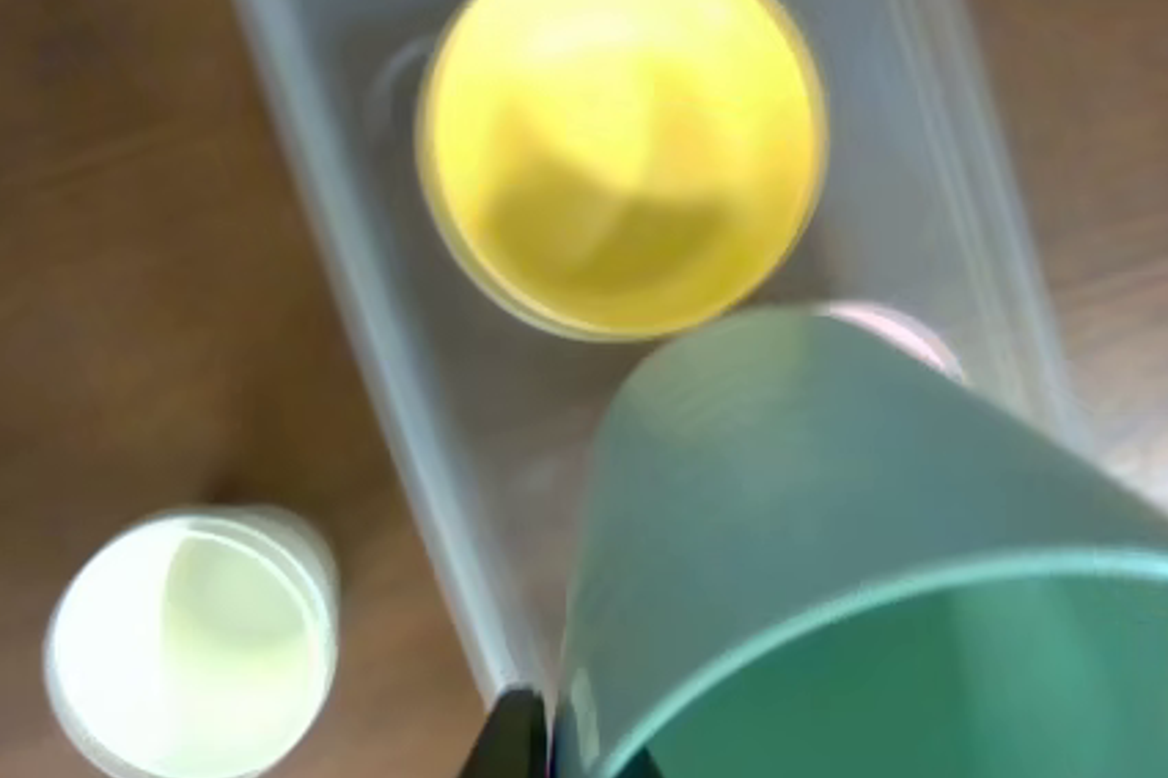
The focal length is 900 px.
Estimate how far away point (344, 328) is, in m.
0.335
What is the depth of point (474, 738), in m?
0.350
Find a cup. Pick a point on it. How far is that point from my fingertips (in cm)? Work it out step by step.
Where the fingertips would meet: pixel (560, 733), depth ~ 9.5 cm
Cup: pixel (196, 617), depth ~ 31.3 cm
Ahead = object depth - fingertip depth = 31.3 - 9.5 = 21.8 cm
Right of the fingertips ~ -13.0 cm
Down from the fingertips ~ 3.6 cm
Total distance = sqrt(ahead**2 + right**2 + down**2) = sqrt(21.8**2 + (-13.0)**2 + 3.6**2) = 25.6 cm
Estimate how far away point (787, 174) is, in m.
0.286
